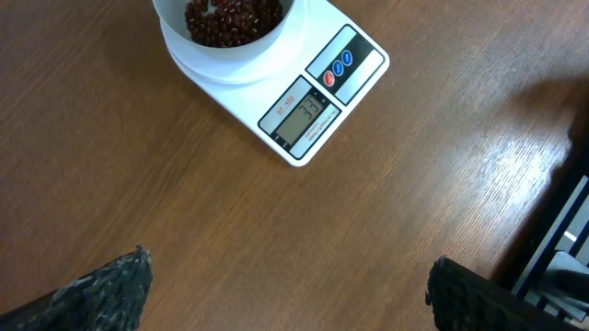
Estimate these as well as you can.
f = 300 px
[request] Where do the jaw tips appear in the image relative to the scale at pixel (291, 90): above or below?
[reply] The jaw tips appear below the scale at pixel (291, 90) in the image.
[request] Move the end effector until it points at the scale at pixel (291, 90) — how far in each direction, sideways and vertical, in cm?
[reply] About 0.4 cm to the left and 0.9 cm up.
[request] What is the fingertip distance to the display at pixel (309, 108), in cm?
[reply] My estimate: 22.2 cm.
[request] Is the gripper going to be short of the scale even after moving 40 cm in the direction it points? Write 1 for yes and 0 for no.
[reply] 0
